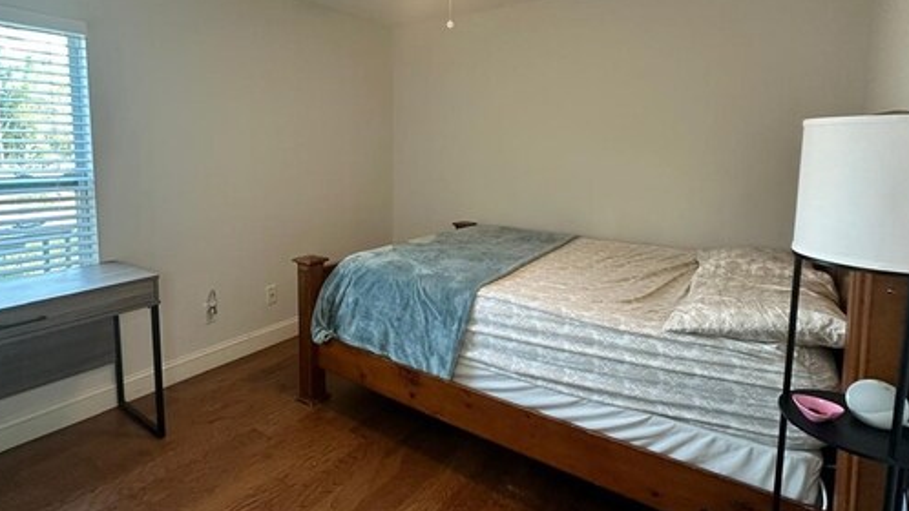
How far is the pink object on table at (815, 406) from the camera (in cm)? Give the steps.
Edge pixels: (791, 396), (843, 414)
Physical size ≈ 13.3 cm
Size in pixels = √((843 − 791)² + (414 − 396)²) = 55 px
Focal length ≈ 480 px
Depth = focal length × physical size / size in pixels = 480 × 13.3 / 55 = 116.1 cm
